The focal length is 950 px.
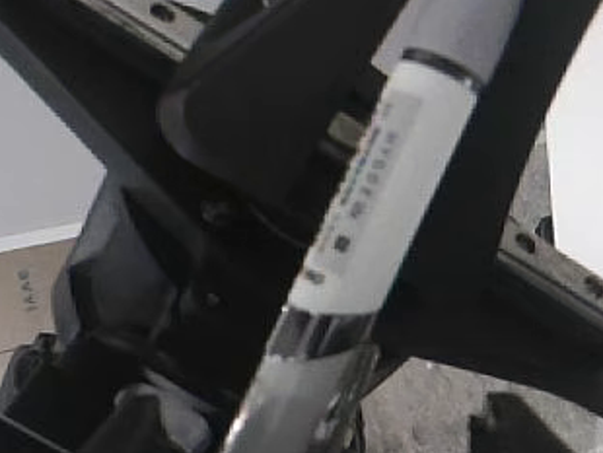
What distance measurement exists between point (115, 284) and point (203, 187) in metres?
0.03

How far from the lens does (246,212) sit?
163mm

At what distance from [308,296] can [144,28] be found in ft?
0.20

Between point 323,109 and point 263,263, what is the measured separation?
1.43 inches

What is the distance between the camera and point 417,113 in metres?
0.12

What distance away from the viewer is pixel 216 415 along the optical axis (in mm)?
171

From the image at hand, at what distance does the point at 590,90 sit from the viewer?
48.8cm

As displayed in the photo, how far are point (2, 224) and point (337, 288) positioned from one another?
41.47 inches

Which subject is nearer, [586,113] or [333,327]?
[333,327]

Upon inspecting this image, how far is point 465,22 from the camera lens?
117 millimetres

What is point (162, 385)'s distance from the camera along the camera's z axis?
0.565 feet

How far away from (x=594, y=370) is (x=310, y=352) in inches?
2.89

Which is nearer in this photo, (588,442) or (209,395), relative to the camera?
(209,395)

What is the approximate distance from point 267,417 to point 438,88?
0.04 meters

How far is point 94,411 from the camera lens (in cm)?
17.5

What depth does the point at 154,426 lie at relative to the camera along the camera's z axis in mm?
110

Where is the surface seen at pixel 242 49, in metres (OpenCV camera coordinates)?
(-0.008, -0.025, 0.135)

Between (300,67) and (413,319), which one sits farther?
(413,319)

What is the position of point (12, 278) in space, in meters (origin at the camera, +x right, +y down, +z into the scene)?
(-0.767, 0.140, 2.570)

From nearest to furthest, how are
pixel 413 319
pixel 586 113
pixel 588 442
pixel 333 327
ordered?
pixel 333 327, pixel 413 319, pixel 586 113, pixel 588 442

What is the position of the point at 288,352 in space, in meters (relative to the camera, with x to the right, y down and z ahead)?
(-0.002, 0.016, 0.118)

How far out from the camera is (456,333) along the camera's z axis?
0.16 meters

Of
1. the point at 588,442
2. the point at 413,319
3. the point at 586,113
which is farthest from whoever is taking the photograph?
the point at 588,442
